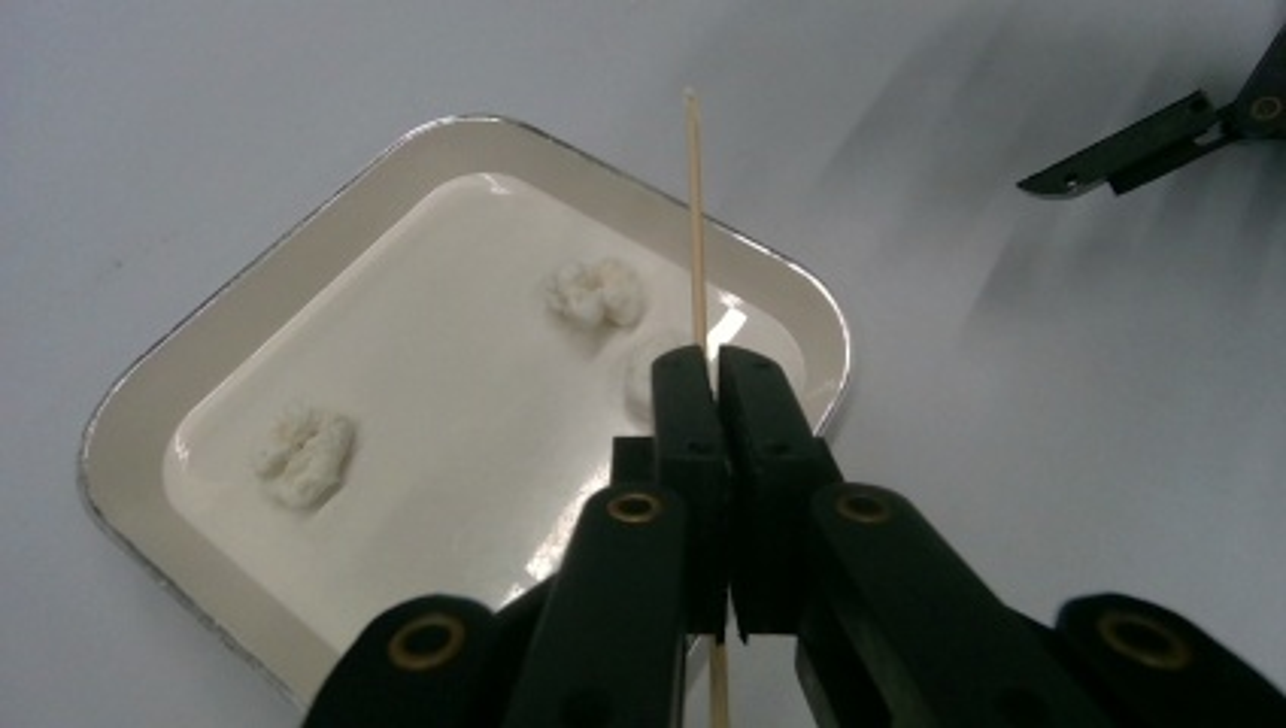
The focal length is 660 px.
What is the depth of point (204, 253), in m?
0.203
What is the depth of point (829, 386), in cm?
16.7
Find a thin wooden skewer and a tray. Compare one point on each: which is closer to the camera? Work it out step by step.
Thin wooden skewer: at (690, 98), depth ≈ 22.8 cm
Tray: at (386, 326), depth ≈ 18.9 cm
Depths: 18.9 < 22.8
Closer: tray
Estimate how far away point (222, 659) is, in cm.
14.9
